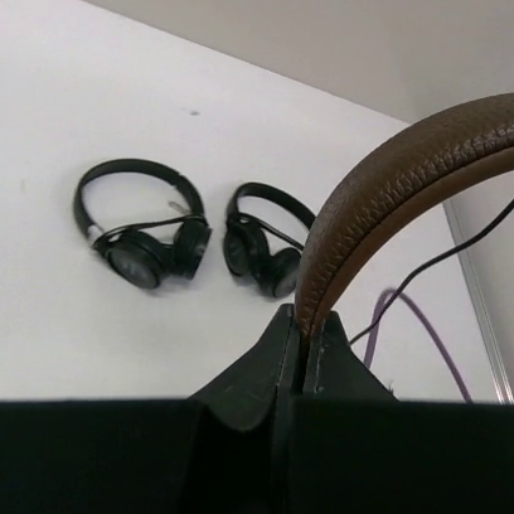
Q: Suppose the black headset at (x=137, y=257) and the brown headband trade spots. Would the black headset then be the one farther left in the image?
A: no
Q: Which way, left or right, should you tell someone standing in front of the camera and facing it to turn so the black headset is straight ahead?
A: right
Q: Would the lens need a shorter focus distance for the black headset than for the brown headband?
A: no
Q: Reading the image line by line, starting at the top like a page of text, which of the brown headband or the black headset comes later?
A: the black headset
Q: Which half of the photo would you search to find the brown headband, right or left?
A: right
